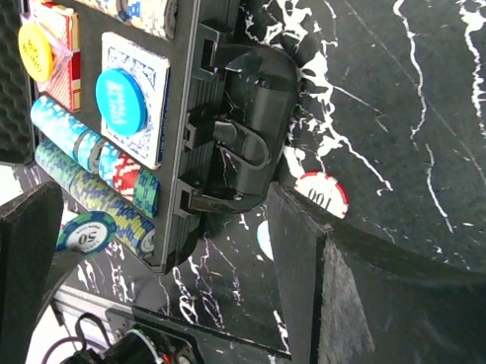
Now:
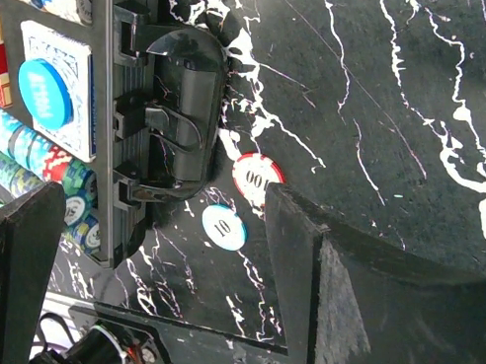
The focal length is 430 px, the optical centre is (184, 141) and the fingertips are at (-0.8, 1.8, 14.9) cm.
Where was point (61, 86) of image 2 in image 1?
[139, 95]
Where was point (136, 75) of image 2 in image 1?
[209, 89]
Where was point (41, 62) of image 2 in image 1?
[122, 72]
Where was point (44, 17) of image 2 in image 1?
[126, 30]
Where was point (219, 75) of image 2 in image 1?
[292, 94]
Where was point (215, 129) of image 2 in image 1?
[281, 146]
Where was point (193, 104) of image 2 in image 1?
[263, 120]
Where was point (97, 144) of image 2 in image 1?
[164, 152]
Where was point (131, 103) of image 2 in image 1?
[202, 115]
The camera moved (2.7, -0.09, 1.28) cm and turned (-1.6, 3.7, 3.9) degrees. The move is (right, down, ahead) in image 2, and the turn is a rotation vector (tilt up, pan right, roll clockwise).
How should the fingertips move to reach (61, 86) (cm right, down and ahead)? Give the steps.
Same point in image 1: (139, 95)
Lens distortion: small
Corrected for the turn = (139, 95) rotated by (1.6, -3.7, -3.9) degrees = (107, 87)
Disparity in x = 107 - 61 = 46 px
Pixels from centre = 107 - 184 = -77 px
Depth = (focal length * move right - pixels from centre * move ahead) / disparity = (430 * 2.7 - (-77) * 1.28) / 46 = (1161 - (-98.56)) / 46 = 1259.56 / 46 = 27.4 cm
Right of the camera = (x - centre x) * depth / focal length = (61 - 184) * 27.4 / 430 = -7.8 cm
Down from the camera = (y - centre y) * depth / focal length = (86 - 141) * 27.4 / 430 = -3.5 cm
Offset = (right, down, depth) - fingertips = (-7.8, -3.5, 27.4) - (-0.8, 1.8, 14.9) = (-7.0, -5.3, 12.5) cm
If I closed now, would that point be between the fingertips? no
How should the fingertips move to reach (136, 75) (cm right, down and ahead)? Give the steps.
Same point in image 1: (209, 89)
Lens distortion: small
Corrected for the turn = (209, 89) rotated by (1.6, -3.7, -3.9) degrees = (177, 76)
Disparity in x = 177 - 136 = 41 px
Pixels from centre = 177 - 184 = -7 px
Depth = (focal length * move right - pixels from centre * move ahead) / disparity = (430 * 2.7 - (-7) * 1.28) / 41 = (1161 - (-8.96)) / 41 = 1169.96 / 41 = 28.5 cm
Right of the camera = (x - centre x) * depth / focal length = (136 - 184) * 28.5 / 430 = -3.2 cm
Down from the camera = (y - centre y) * depth / focal length = (75 - 141) * 28.5 / 430 = -4.4 cm
Offset = (right, down, depth) - fingertips = (-3.2, -4.4, 28.5) - (-0.8, 1.8, 14.9) = (-2.4, -6.2, 13.6) cm
If I closed now, would that point be between the fingertips? no
